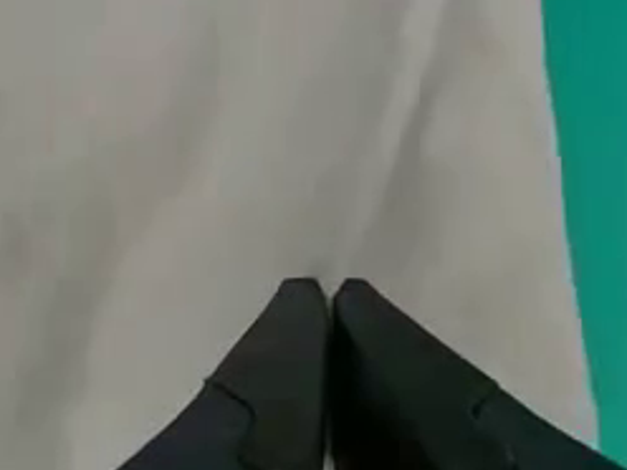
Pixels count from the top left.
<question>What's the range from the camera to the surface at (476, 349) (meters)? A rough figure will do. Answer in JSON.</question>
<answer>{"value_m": 0.23}</answer>
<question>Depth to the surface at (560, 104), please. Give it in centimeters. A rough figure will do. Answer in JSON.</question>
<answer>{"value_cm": 25}</answer>
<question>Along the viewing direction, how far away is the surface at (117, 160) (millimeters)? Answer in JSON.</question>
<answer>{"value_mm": 212}</answer>
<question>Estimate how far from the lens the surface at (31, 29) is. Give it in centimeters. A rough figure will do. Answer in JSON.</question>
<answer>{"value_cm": 21}</answer>
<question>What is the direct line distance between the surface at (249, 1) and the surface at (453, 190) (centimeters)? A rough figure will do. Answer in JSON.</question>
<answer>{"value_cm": 8}</answer>
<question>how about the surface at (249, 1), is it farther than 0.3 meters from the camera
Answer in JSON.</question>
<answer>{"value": false}</answer>
